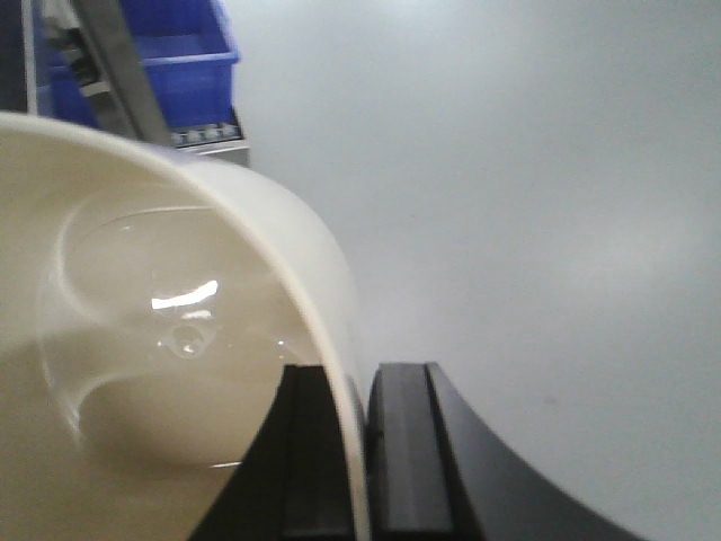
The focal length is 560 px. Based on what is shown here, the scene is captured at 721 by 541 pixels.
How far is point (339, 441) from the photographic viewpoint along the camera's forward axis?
0.302 feet

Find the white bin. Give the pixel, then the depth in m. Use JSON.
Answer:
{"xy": [145, 338], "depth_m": 0.173}

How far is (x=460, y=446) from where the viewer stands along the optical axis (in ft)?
0.28

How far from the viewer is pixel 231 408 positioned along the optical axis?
0.18 metres

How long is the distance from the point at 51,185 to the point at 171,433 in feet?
0.27

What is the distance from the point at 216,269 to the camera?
174 millimetres

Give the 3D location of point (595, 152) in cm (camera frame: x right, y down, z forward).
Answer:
(63.3, -26.9, 150.5)

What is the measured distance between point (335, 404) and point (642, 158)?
3.796ft

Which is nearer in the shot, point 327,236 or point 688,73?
point 327,236

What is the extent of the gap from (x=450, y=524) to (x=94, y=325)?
131 millimetres

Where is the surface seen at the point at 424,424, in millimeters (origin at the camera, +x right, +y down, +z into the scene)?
(11, 29, 96)

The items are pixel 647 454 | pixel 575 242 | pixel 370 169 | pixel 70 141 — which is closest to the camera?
pixel 70 141

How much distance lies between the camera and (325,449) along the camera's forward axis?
3.55 inches

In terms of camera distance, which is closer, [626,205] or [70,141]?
[70,141]

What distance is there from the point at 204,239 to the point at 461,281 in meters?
1.24

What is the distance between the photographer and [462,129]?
1.51 metres

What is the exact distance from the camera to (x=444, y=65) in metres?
1.61

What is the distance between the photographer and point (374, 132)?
1.08m

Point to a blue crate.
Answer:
(181, 45)
